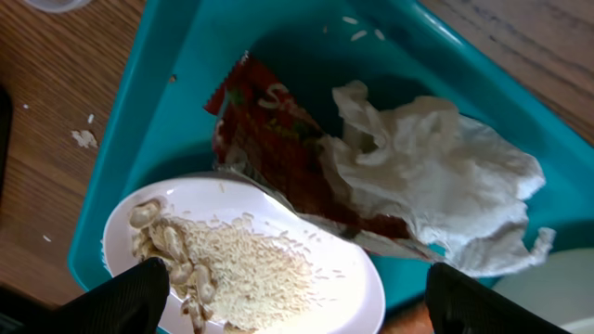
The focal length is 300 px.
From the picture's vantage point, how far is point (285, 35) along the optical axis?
0.430 ft

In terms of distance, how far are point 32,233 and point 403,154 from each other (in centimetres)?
29.6

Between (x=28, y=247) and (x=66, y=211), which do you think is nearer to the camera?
(x=66, y=211)

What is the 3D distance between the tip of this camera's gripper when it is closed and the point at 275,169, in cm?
4.4

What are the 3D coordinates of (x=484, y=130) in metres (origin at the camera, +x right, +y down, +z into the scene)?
(0.079, -0.016, 0.126)

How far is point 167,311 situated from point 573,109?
28.9 cm

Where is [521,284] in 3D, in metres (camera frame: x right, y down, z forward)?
(0.119, 0.062, 0.159)

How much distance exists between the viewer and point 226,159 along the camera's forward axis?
11.8 cm

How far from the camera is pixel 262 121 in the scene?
129 millimetres

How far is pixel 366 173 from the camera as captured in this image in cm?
11.0

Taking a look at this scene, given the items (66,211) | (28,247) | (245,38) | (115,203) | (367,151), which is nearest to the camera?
(367,151)

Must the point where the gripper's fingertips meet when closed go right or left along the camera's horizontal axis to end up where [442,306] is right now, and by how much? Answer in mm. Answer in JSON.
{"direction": "right", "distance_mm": 42}

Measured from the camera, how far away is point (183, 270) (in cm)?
20.5

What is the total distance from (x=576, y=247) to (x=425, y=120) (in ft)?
0.448

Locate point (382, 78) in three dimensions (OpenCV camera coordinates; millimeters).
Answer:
(38, -40, 134)

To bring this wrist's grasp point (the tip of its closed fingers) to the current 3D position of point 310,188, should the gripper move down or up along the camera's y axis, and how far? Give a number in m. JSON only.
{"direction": "up", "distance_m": 0.025}

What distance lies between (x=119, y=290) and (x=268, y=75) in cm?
9.7

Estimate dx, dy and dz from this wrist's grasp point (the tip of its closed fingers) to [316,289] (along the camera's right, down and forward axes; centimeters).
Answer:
(1.4, 5.2, 11.5)

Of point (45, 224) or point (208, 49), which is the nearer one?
point (208, 49)

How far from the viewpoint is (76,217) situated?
0.740ft

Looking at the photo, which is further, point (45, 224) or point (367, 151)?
point (45, 224)

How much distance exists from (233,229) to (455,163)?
0.136 meters

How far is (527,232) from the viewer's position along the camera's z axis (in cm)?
16.3

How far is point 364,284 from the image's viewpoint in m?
0.187

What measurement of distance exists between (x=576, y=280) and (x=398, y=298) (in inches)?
3.86

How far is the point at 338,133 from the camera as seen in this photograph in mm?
151

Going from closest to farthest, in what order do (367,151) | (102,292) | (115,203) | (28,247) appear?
1. (102,292)
2. (367,151)
3. (115,203)
4. (28,247)
